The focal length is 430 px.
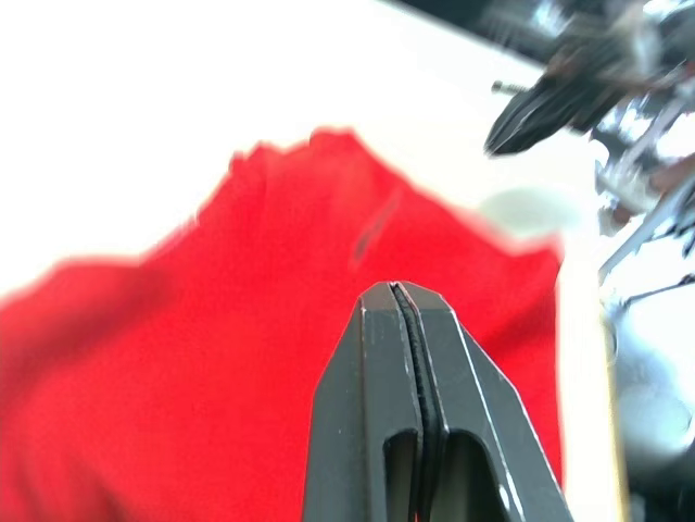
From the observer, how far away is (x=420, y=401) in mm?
62

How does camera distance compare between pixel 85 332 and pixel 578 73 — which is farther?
pixel 578 73

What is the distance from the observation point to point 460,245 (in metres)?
0.242

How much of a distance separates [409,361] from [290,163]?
219mm

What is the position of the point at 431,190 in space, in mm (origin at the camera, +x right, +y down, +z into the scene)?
(57, -47, 292)

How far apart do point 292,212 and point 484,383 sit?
0.611 feet

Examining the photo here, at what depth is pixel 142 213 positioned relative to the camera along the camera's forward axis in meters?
0.217

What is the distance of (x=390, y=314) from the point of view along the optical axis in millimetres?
74

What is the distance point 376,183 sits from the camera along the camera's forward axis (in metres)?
0.270

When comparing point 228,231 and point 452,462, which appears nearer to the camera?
point 452,462

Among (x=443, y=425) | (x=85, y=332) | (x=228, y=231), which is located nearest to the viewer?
(x=443, y=425)

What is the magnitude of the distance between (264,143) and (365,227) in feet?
0.318

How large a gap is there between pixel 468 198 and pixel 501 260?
7.0 cm

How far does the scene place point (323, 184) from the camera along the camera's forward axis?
257 mm

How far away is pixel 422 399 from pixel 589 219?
311 millimetres

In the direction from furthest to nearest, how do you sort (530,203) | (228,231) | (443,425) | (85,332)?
(530,203) → (228,231) → (85,332) → (443,425)

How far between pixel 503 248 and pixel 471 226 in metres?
0.024

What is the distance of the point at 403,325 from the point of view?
0.072 m

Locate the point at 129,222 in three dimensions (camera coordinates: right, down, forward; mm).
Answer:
(-108, -19, 210)

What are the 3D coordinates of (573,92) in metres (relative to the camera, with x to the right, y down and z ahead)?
(0.159, -0.117, 0.297)

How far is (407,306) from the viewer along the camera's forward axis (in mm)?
79

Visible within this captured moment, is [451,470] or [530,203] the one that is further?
[530,203]

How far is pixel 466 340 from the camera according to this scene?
0.071 m
